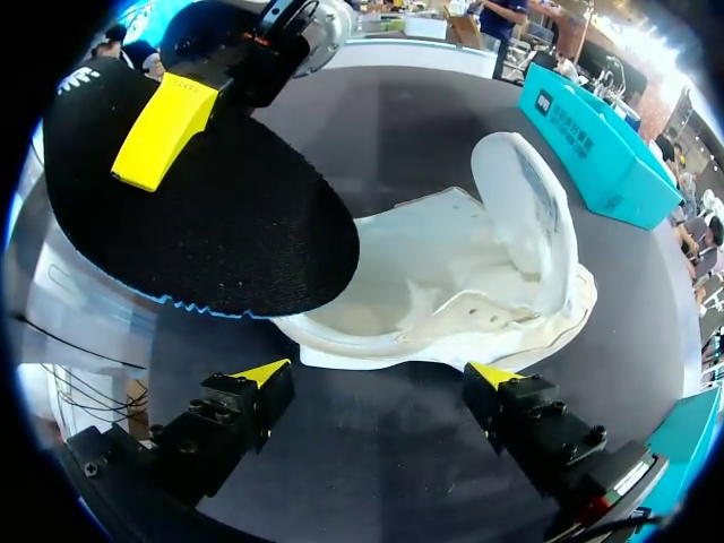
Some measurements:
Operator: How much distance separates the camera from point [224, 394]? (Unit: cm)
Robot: About 6.0 cm
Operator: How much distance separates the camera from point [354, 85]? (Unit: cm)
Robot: About 43.1 cm
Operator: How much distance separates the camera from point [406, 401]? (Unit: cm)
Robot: About 18.1 cm
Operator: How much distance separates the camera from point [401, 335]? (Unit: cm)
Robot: About 11.4 cm
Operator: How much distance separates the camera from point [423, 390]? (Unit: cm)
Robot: About 18.4 cm
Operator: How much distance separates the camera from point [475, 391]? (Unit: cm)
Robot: About 9.0 cm
